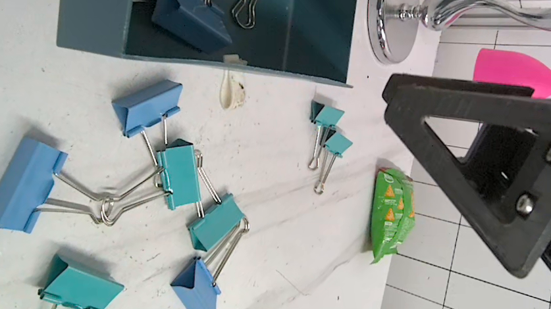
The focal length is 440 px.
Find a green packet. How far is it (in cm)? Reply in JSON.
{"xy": [393, 219], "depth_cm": 71.5}
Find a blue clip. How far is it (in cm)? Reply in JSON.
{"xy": [24, 186], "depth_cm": 27.0}
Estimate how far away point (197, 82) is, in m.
0.390
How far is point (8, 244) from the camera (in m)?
0.277
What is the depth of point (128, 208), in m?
0.340
